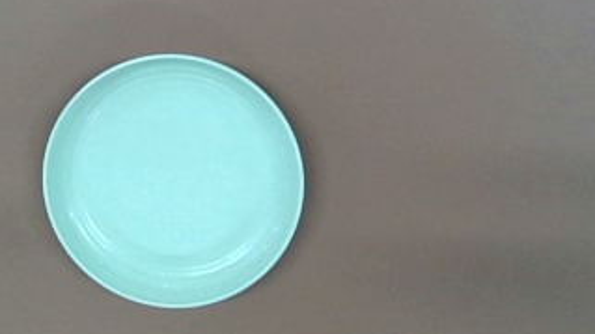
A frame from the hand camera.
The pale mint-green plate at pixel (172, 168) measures 0.20 metres across.
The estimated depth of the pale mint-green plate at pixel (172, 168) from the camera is 0.57 metres.
